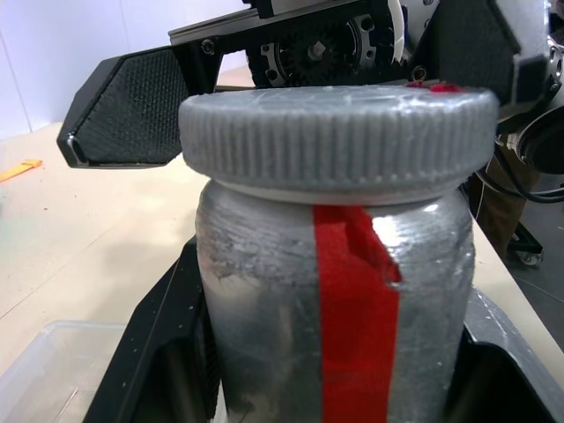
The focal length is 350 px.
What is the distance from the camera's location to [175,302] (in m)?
0.065

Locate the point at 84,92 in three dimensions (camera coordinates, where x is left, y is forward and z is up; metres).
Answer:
(0.044, 0.077, 0.027)

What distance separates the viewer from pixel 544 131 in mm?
244

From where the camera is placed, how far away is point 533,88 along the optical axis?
0.063 metres

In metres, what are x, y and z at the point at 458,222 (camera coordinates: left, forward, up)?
(-0.031, 0.059, -0.002)

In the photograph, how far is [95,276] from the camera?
32.4 centimetres

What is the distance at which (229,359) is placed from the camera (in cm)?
6.2

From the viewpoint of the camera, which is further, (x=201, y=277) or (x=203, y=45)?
(x=203, y=45)

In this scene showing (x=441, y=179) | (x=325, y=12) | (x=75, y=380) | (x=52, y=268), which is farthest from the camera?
(x=52, y=268)

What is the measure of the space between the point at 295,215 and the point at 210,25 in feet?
0.288

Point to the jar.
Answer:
(335,308)

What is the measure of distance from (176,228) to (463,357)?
371mm

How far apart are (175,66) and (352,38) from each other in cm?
5.9

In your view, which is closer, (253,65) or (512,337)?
(512,337)

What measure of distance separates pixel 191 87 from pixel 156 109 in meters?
0.022

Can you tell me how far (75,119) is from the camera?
0.238 ft

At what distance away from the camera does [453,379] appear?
63mm

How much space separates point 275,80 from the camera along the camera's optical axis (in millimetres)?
128
